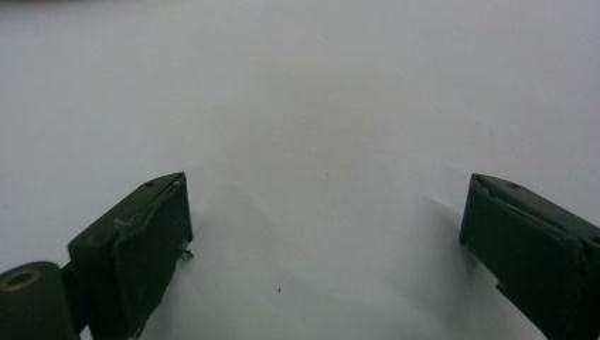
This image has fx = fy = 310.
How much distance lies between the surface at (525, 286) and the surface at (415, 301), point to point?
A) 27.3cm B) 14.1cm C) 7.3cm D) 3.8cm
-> D) 3.8cm
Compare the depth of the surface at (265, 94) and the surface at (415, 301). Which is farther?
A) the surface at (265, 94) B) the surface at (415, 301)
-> A) the surface at (265, 94)
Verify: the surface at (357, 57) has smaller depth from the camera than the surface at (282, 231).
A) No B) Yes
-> A) No
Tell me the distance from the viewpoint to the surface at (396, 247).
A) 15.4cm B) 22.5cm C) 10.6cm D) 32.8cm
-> C) 10.6cm
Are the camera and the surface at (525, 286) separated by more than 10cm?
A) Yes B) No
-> B) No
